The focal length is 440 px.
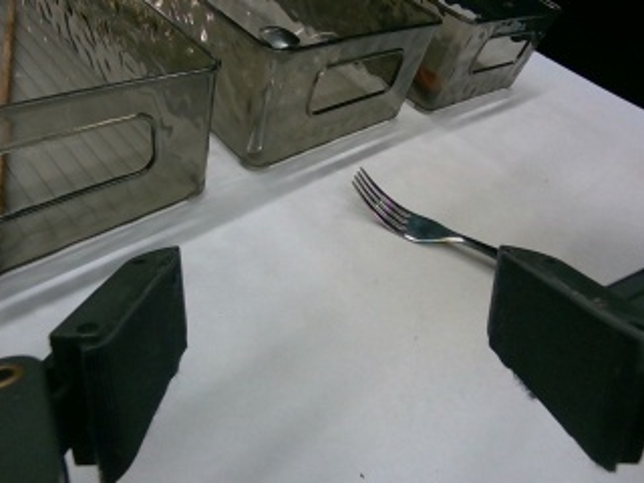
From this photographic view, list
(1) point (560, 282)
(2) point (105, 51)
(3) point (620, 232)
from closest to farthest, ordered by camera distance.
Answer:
(1) point (560, 282) < (2) point (105, 51) < (3) point (620, 232)

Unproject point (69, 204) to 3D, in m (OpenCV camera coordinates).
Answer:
(-0.106, -0.016, 0.178)

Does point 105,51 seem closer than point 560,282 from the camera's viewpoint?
No

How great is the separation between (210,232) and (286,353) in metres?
0.077

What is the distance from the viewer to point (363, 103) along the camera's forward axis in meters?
0.295

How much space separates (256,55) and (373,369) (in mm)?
160

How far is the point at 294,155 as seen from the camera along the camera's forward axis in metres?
0.282

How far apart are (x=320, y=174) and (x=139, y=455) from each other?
187 millimetres

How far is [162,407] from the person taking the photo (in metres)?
0.163

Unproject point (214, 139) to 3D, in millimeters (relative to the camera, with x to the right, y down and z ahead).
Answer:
(-69, -65, 275)

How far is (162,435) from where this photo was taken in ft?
0.513

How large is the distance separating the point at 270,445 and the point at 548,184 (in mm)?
290

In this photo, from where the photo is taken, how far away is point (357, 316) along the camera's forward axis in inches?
8.45

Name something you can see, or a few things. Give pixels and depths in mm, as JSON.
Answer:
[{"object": "fork", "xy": [401, 216], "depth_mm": 266}]

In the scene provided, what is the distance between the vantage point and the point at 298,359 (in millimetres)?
191

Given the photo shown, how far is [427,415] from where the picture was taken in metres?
0.190

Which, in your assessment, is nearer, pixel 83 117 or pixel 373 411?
pixel 83 117

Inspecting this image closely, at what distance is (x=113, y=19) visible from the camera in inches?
9.49
